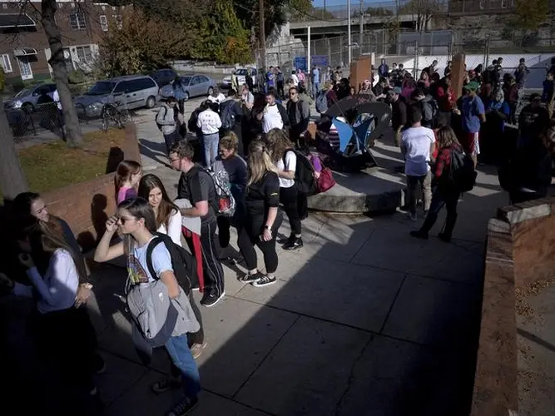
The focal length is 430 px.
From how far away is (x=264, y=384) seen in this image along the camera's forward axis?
3838 mm

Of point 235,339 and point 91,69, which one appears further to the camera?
point 91,69

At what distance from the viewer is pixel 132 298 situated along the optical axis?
3.07 metres

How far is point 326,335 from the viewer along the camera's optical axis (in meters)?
4.41

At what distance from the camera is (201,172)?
14.4 ft

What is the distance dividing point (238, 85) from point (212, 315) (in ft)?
54.0

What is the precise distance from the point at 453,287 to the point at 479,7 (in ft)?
202

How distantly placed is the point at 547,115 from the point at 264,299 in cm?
551

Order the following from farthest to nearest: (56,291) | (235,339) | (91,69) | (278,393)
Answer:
(91,69)
(235,339)
(278,393)
(56,291)

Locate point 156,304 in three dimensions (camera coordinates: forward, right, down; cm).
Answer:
(298, -83, 67)

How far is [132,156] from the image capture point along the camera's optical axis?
8.31 metres

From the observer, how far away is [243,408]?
3602 mm

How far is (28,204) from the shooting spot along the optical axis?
346 cm

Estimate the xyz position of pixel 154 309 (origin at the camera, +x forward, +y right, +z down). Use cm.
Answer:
(298, -85, 70)

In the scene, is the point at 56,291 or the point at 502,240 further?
the point at 502,240

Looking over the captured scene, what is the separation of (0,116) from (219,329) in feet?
13.5

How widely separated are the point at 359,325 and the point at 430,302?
932 mm

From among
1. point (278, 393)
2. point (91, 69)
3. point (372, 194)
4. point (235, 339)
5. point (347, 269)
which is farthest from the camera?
point (91, 69)

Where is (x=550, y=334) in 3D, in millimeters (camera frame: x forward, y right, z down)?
(4493, 2833, 1318)

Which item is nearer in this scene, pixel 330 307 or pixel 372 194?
pixel 330 307

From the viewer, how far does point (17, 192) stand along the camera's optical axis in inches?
234

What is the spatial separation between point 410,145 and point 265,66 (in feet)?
71.8

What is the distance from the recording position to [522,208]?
4.66m
